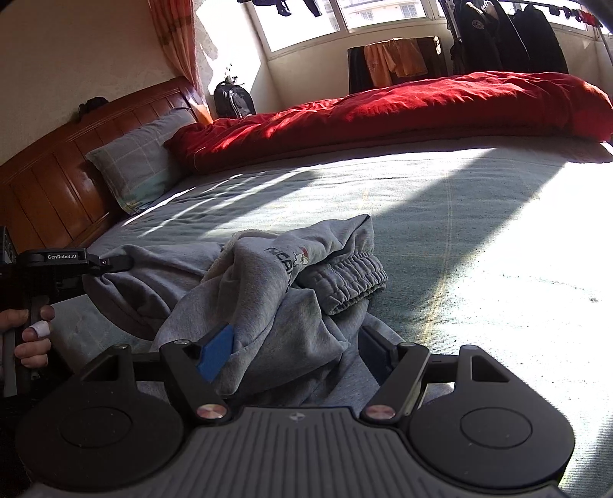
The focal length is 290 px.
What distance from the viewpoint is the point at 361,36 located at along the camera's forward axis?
5.711 feet

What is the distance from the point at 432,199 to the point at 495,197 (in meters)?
0.111

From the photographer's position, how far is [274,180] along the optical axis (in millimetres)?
752

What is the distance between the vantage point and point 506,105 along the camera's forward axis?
1.667 feet

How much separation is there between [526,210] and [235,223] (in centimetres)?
54.0

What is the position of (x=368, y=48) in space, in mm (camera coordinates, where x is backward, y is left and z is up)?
(-1360, -442, 1337)

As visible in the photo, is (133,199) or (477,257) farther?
(133,199)

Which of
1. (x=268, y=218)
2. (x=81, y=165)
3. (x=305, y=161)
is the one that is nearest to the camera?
(x=268, y=218)

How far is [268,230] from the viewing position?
0.513 meters

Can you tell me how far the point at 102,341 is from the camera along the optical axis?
1.303 feet

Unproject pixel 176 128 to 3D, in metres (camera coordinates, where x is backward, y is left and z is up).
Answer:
(-1.220, 0.603, 0.680)

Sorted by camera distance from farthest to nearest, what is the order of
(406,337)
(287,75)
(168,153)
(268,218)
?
(287,75)
(168,153)
(268,218)
(406,337)

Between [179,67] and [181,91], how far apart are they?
0.178 meters

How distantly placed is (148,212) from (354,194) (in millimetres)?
807

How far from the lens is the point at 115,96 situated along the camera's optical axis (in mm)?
1069

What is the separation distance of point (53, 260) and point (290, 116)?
952 mm

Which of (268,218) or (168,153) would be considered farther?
(168,153)

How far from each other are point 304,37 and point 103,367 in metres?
2.749

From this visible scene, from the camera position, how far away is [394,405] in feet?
0.191

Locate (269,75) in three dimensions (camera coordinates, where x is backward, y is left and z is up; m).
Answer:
(-2.254, 0.263, 1.772)

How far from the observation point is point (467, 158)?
50.7 cm

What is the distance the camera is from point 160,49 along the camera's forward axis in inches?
48.24

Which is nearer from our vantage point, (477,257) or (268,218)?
(477,257)
